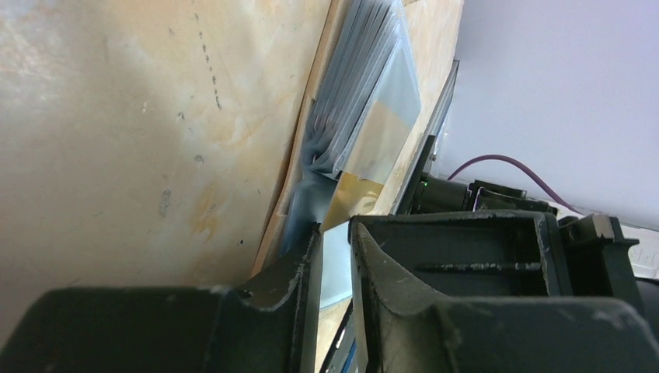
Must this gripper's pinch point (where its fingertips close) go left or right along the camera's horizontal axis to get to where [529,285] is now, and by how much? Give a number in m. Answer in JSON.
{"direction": "right", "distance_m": 0.082}

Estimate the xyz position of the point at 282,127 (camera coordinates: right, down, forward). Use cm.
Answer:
(-1.7, -1.9, 11.1)

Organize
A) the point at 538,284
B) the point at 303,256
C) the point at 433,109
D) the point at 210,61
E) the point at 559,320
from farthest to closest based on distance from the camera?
the point at 433,109 > the point at 538,284 > the point at 303,256 > the point at 210,61 > the point at 559,320

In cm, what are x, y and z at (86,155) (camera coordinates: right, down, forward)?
(-4.1, -0.5, 5.5)

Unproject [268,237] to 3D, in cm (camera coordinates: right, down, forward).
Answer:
(-2.3, 1.8, 11.8)

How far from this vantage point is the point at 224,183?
0.298 ft

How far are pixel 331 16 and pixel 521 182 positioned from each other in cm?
73.1

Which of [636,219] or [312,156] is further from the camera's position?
[636,219]

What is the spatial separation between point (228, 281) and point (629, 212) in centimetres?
83.9

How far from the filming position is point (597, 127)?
0.590m

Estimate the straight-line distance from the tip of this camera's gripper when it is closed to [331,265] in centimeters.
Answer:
1.9

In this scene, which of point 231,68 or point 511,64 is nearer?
point 231,68

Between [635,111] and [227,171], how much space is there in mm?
708

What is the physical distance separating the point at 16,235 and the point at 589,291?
7.06 inches

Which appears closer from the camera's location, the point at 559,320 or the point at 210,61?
the point at 559,320

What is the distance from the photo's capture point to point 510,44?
562mm

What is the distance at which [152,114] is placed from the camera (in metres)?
0.065

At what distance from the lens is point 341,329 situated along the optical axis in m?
0.280

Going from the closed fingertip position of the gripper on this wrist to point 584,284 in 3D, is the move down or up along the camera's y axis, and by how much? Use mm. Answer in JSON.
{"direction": "down", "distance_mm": 22}

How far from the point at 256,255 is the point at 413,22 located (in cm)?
20.5

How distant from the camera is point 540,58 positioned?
0.558 metres

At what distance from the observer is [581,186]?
0.675m

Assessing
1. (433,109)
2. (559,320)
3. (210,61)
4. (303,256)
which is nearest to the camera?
(559,320)

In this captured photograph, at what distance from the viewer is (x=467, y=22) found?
564 mm

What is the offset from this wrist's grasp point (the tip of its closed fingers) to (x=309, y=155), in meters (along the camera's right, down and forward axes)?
(-0.009, -0.031, -0.025)

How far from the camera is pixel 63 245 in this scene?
56mm
